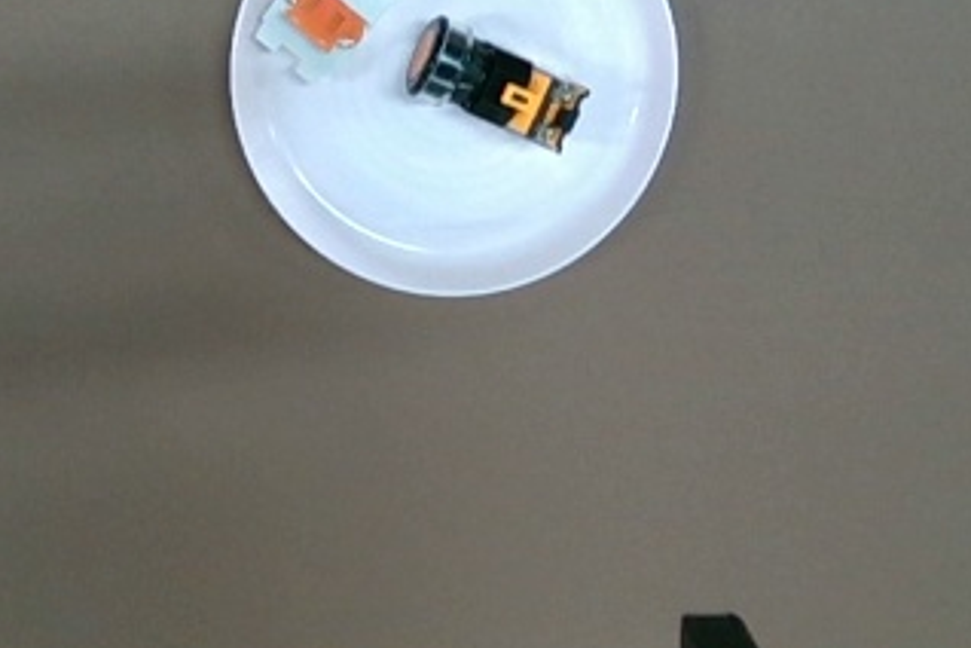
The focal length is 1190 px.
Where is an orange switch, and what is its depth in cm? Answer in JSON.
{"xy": [496, 84], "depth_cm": 47.0}
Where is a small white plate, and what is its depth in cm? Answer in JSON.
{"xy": [465, 221], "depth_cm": 51.5}
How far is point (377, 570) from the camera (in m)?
0.55
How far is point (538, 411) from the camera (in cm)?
53.5
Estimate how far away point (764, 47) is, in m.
0.50
